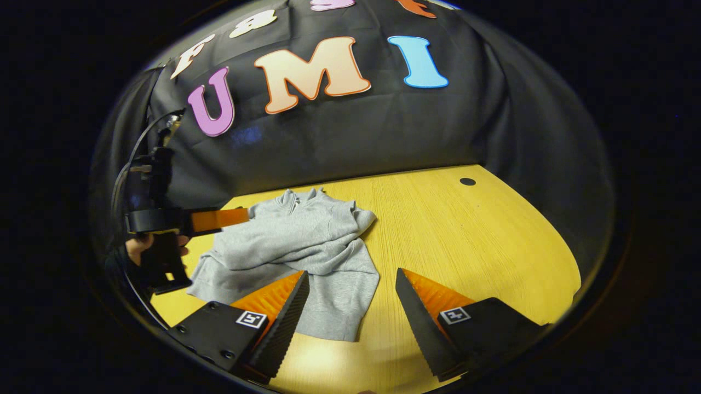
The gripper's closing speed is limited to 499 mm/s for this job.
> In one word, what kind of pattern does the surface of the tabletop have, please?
Woodgrain
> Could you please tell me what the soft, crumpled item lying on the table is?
A hooded sweatshirt or similar garment
> Please determine how far apart point x=349, y=262 and the yellow counter located at x=438, y=230 are.
20.3 centimetres
> Let me know the depth of the yellow counter located at x=438, y=230.
34.2 centimetres
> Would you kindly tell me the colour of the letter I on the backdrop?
The letter I is light blue.
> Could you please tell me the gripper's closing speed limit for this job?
The gripper's closing speed limit is 499 mm/s.
